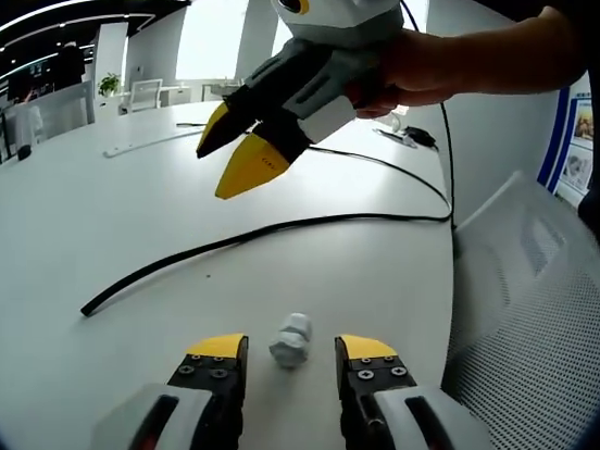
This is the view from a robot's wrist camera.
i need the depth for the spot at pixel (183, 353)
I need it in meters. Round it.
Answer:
About 0.11 meters.
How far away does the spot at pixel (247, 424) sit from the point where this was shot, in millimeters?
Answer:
Looks like 86 millimeters.
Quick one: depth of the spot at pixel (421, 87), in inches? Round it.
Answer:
It's about 5 inches away.
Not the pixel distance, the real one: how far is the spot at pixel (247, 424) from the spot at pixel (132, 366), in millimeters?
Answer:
Somewhere around 77 millimeters.
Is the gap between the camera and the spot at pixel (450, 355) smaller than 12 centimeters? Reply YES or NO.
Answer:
NO.
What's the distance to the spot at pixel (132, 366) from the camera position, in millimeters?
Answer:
I'd say 91 millimeters.
